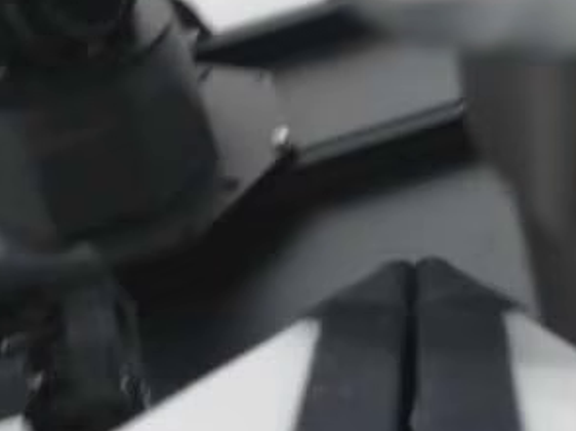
From the camera, pixel <110, 207> is more distant than pixel <288, 396> by 53.4 centimetres.
The estimated distance from pixel <108, 190> to pixel <110, 207> is 0.9 centimetres.
Looking through the camera, pixel <241, 279> is about 60.8 centimetres away.
